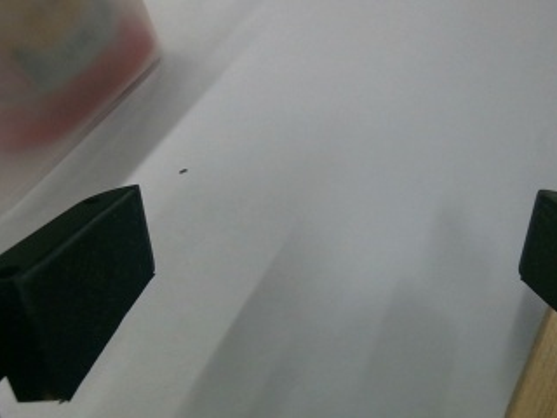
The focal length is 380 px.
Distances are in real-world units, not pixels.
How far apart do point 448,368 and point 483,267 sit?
3.5 centimetres

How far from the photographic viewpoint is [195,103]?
0.603 feet

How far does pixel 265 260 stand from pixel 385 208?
48 mm

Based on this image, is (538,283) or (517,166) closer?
(538,283)

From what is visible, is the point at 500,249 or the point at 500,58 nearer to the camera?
the point at 500,249

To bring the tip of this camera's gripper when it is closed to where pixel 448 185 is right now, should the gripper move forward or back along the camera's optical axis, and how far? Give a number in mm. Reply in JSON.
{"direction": "forward", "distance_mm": 25}

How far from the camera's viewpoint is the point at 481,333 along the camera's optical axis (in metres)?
0.110

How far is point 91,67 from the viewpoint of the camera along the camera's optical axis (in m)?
0.172

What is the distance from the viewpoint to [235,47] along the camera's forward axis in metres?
0.198

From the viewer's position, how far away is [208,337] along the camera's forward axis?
12.8cm

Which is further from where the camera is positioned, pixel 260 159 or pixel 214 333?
pixel 260 159

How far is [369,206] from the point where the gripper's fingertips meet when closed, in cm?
3.2

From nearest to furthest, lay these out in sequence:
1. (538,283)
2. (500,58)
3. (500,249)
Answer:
1. (538,283)
2. (500,249)
3. (500,58)

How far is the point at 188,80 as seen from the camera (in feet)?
0.634

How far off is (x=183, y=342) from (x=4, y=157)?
107mm

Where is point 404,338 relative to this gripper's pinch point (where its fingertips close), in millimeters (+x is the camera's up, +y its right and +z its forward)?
(-38, 20, 4)

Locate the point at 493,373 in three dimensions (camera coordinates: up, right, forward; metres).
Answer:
(-0.048, 0.062, 0.104)

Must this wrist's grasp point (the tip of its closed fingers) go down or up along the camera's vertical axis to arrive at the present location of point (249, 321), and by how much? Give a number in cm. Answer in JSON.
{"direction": "down", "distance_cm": 3.6}

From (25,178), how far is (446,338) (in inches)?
7.08

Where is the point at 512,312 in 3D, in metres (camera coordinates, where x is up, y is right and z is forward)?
(-0.032, 0.072, 0.110)

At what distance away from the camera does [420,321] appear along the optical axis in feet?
0.378

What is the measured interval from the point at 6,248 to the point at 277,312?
0.390ft

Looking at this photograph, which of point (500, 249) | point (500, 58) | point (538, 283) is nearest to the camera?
point (538, 283)

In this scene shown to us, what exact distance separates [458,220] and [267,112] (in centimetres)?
9.4

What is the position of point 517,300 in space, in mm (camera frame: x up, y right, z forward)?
(-29, 75, 111)

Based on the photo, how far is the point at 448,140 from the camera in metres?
0.145

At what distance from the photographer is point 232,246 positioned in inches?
5.61
